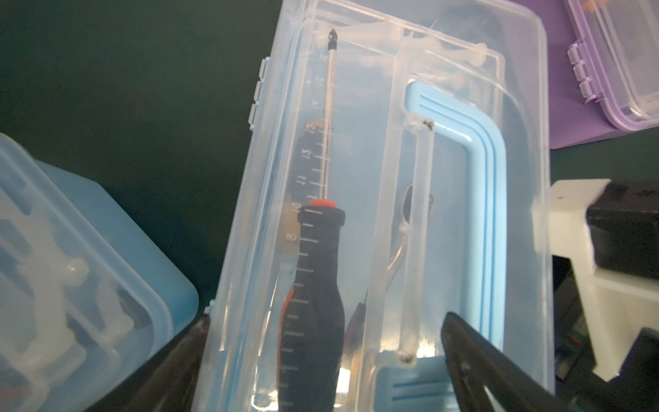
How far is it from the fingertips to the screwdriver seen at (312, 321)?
Something like 10 millimeters.
